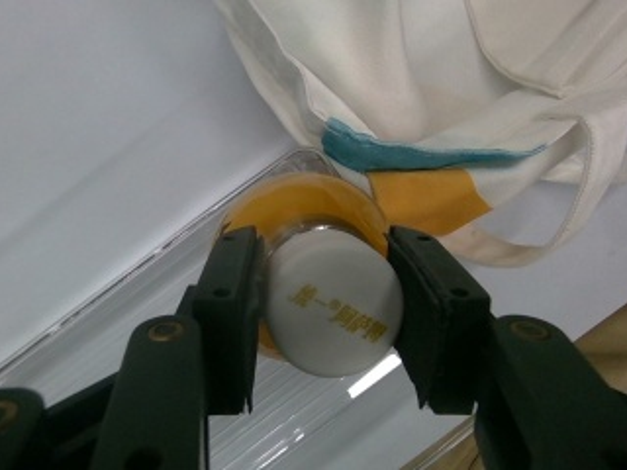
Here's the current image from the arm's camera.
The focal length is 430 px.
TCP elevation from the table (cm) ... 14.5
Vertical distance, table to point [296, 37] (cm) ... 5.2
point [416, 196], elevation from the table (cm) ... 8.3
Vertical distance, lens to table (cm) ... 25.5
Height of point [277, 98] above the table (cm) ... 4.8
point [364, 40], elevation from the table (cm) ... 6.9
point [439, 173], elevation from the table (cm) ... 8.5
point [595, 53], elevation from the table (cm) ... 6.0
